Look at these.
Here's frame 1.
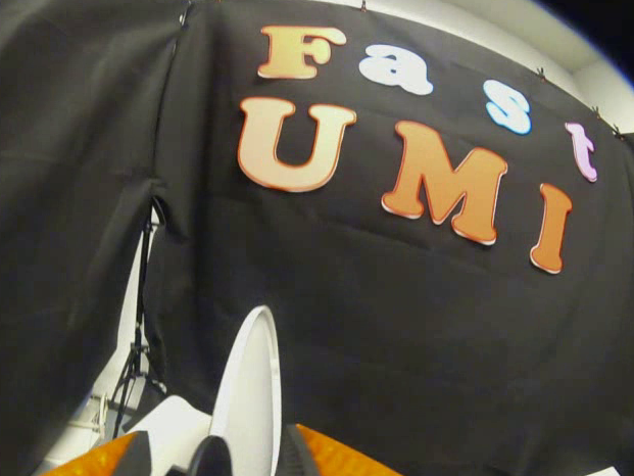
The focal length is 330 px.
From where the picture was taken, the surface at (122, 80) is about 72.8 cm away.
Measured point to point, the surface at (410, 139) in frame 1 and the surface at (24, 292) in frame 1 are 114.8 cm apart.
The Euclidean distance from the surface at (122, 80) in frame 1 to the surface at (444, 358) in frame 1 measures 134.2 cm.
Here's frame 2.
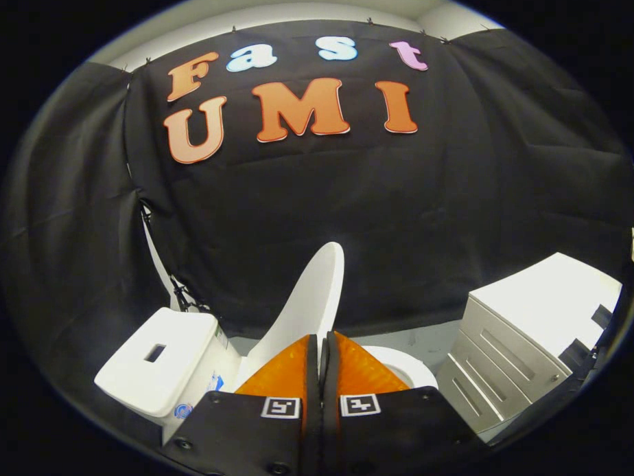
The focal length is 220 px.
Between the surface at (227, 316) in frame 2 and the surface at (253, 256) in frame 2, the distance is 50.6 cm.
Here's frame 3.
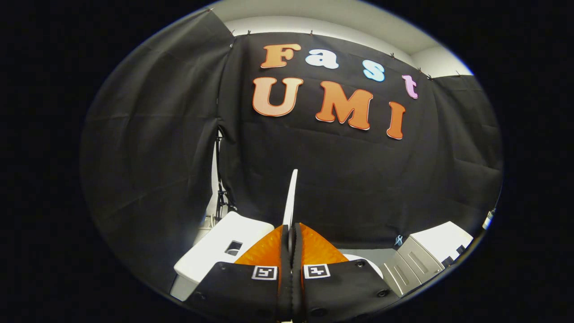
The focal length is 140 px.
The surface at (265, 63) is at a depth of 80.2 cm.
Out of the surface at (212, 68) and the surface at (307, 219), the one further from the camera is the surface at (307, 219).
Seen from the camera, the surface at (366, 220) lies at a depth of 101.9 cm.
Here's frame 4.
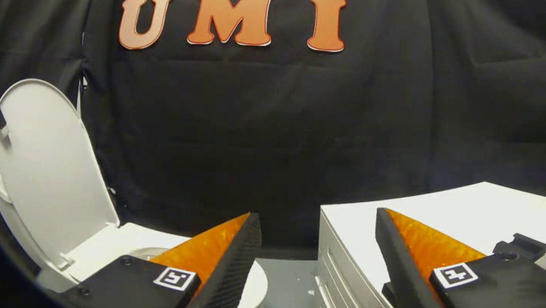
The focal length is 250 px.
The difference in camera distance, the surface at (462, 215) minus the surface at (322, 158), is -67.6 cm.
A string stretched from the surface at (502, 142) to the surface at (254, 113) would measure 110.9 cm.
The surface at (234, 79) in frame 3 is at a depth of 83.3 cm.
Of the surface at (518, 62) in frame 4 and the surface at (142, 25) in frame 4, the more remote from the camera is the surface at (142, 25) in frame 4.
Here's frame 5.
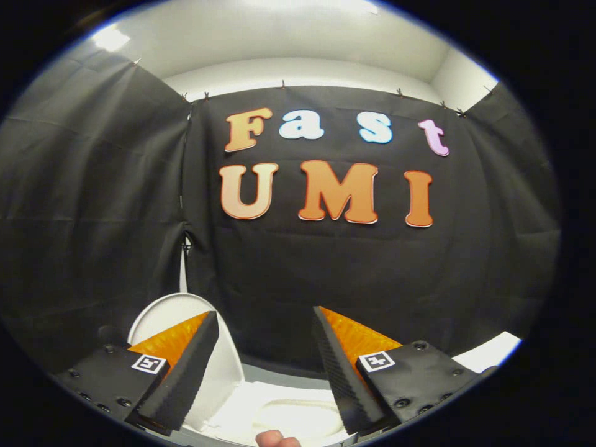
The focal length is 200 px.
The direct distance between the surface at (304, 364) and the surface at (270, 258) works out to 84.8 cm.
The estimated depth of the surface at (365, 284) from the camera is 90.9 cm.
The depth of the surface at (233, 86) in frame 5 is 104.9 cm.
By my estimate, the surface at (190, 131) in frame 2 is 77.6 cm from the camera.
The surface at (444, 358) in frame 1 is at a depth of 92.0 cm.
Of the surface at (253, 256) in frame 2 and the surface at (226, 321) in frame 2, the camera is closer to the surface at (253, 256) in frame 2.
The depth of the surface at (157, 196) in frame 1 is 99.3 cm.
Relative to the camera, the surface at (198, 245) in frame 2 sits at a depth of 99.6 cm.
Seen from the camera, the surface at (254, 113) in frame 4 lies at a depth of 106.3 cm.
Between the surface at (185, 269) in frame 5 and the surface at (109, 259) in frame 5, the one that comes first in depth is the surface at (109, 259) in frame 5.
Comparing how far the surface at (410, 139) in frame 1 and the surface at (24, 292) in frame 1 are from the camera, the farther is the surface at (410, 139) in frame 1.
